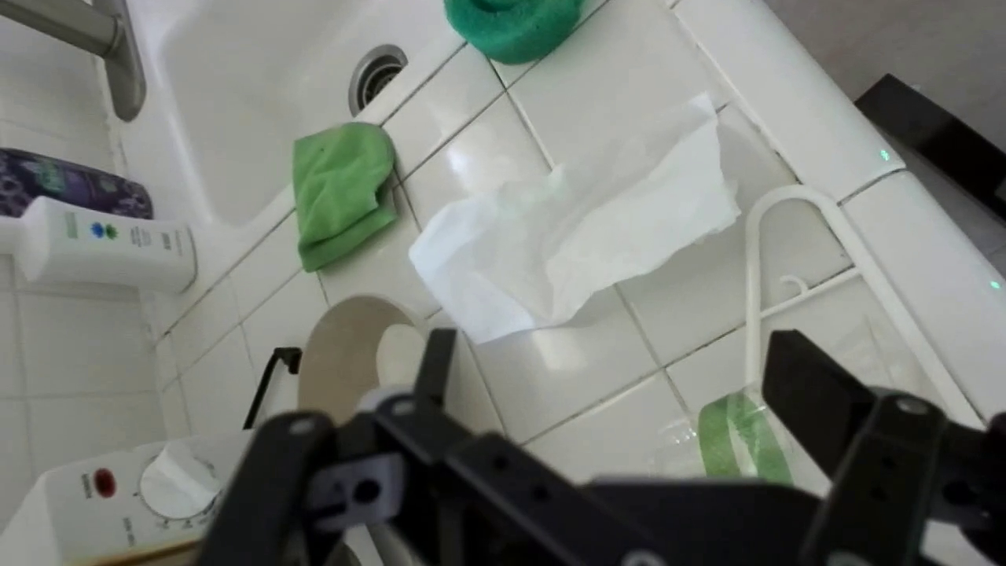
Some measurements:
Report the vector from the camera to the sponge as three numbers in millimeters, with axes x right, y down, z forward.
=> (6, -166, 374)
